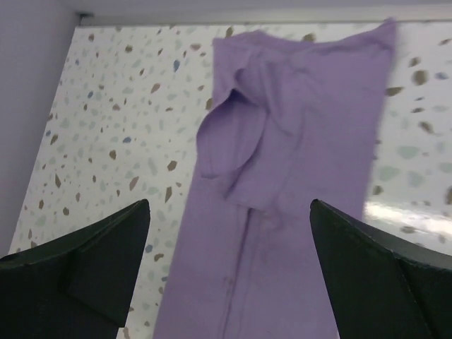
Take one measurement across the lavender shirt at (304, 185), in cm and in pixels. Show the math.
Physical span ≈ 22.9 cm
Edges: (196, 163), (363, 198)
Apparent span = √((363 − 196)² + (198 − 163)²) = 171 px
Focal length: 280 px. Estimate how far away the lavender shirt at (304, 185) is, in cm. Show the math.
Distance = focal length × physical span ÷ apparent span = 280 × 22.9 ÷ 171 = 37.5 cm
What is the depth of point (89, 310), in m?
0.087
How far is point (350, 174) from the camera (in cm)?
33.6
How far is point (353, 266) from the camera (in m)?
0.097
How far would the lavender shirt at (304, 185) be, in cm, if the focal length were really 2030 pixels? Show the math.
Distance = focal length × physical span ÷ apparent span = 2030 × 22.9 ÷ 171 = 271.9 cm
